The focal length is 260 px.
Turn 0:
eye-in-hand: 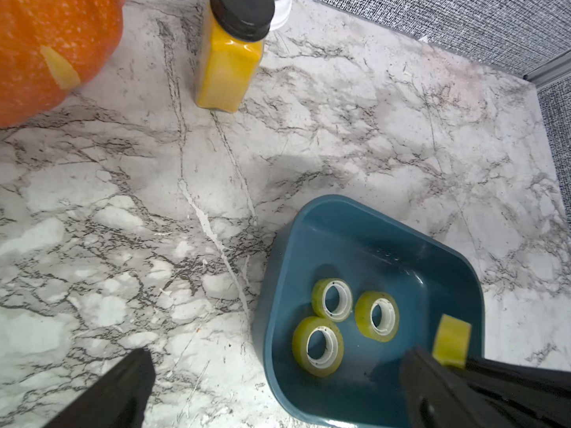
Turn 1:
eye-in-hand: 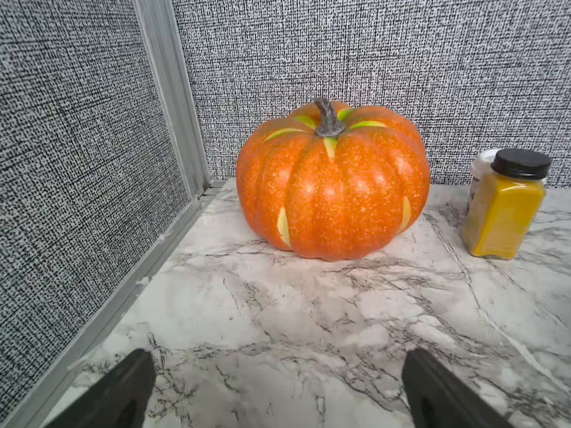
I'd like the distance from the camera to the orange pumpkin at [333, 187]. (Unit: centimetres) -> ~23.7 centimeters
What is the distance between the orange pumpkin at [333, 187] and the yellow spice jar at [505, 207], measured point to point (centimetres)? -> ~17.3 centimeters
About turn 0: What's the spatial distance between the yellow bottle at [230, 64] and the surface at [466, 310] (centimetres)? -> ~33.2 centimeters
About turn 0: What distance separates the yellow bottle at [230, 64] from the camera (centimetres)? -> ~19.5 centimeters
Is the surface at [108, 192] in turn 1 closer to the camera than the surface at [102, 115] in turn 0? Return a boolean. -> False
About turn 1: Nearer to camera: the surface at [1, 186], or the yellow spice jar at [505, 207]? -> The surface at [1, 186]
